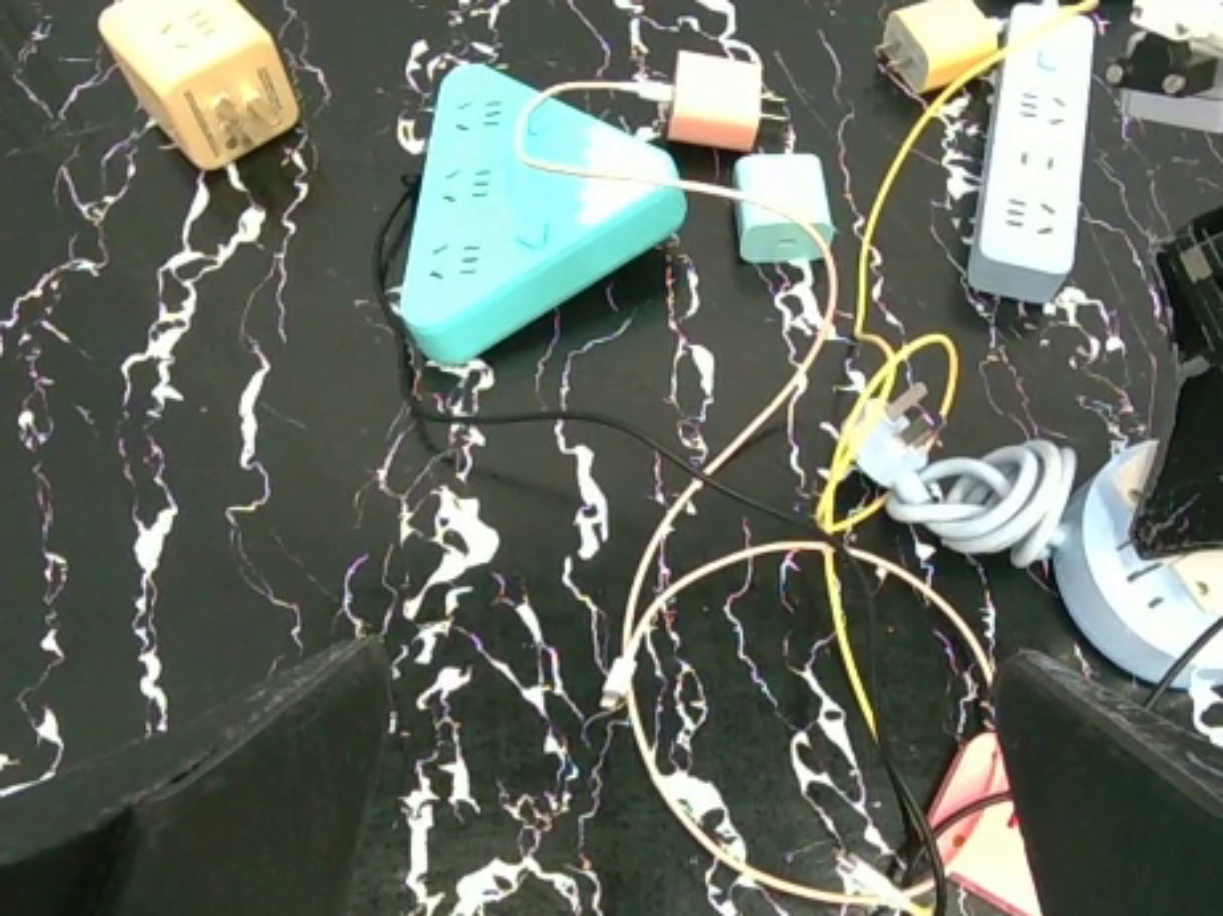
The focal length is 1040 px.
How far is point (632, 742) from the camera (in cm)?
39.8
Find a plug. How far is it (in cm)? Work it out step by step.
Position in the image: (935, 41)
Opposite edges: (891, 67), (978, 11)
Size in the image = √((978 - 891)² + (67 - 11)²) = 103 px
Physical size ≈ 5.1 cm
Distance = focal length · physical size / size in the image = 1040 · 5.1 / 103 = 51.5 cm
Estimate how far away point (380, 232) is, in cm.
48.5
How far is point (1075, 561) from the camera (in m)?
0.412
